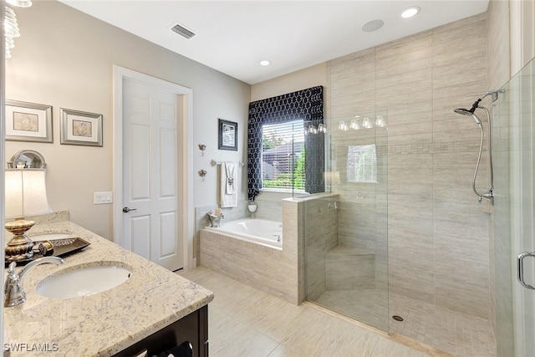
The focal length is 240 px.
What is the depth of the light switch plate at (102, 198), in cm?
238.3
